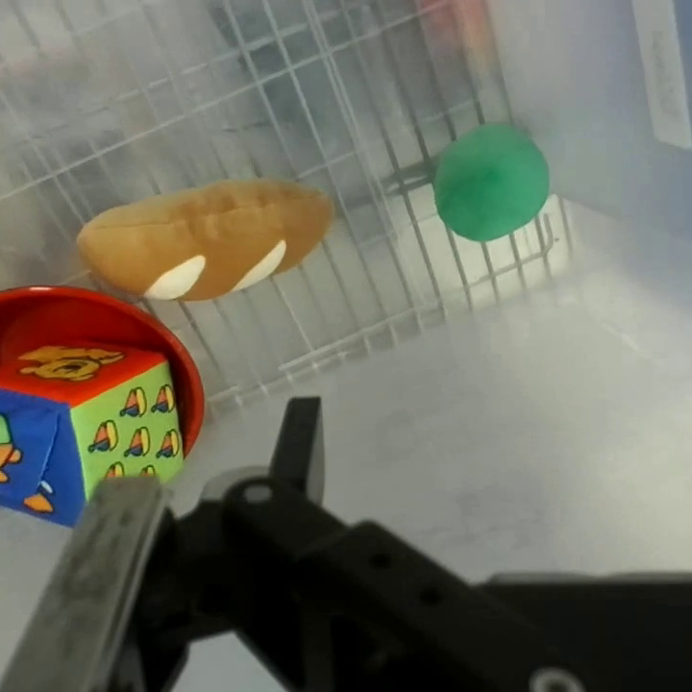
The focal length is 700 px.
Prompt: Give me the width of the brown bread-shaped toy at x=208, y=236, please. A rough figure will do. Reply in plain English.
Response: Close to 62 mm.

Prompt: Whats the length of the brown bread-shaped toy at x=208, y=236
A rough figure will do. Reply in plain English.
Response: My estimate is 141 mm.

Prompt: what's the real distance the brown bread-shaped toy at x=208, y=236 to the colourful cube at x=126, y=423
A rough figure will do. Reply in plain English.
Response: Just about 114 mm.

